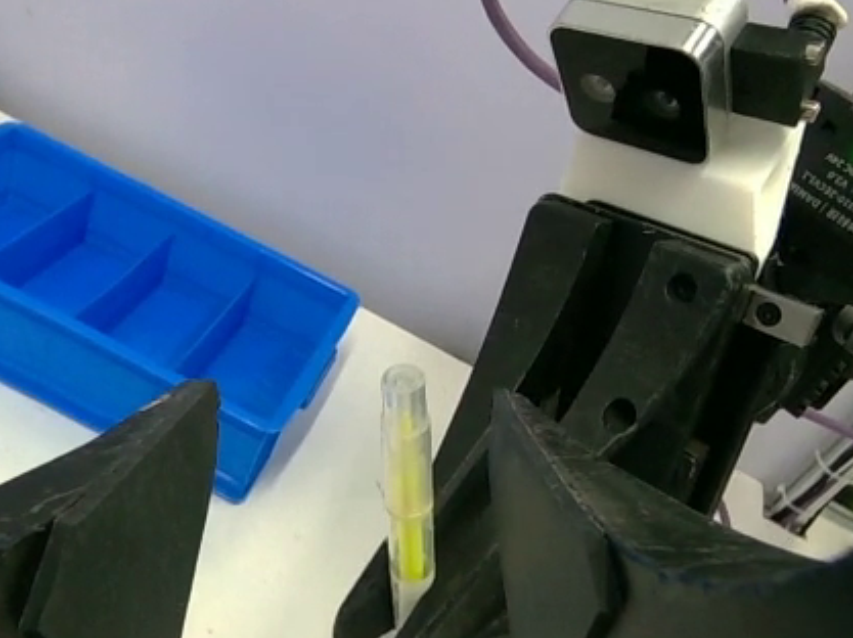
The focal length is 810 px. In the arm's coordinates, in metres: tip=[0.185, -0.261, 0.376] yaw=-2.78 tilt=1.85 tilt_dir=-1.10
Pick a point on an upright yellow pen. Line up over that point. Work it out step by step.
Upright yellow pen: pixel (414, 506)
Where the gripper would land: below the image
Gap right in the image ≈ 0.025 m
Gap up in the image ≈ 0.006 m
Image right, in the arm's axes = (cos(yaw), sin(yaw)) = (cos(-2.78), sin(-2.78)) = (-0.935, -0.354)
Image up, in the arm's axes = (-sin(yaw), cos(yaw)) = (0.354, -0.935)
Move = gap right · image right + gap up · image up = 0.025 · (-0.935, -0.354) + 0.006 · (0.354, -0.935) = (-0.021, -0.014) m
Goal = tip + move = (0.185, -0.261) + (-0.021, -0.014) = (0.164, -0.275) m
Length of the move = √((-0.021)² + (-0.014)²) = 0.025 m
Already lined up (within 0.02 m)? 0.025 ≥ 0.02, so no
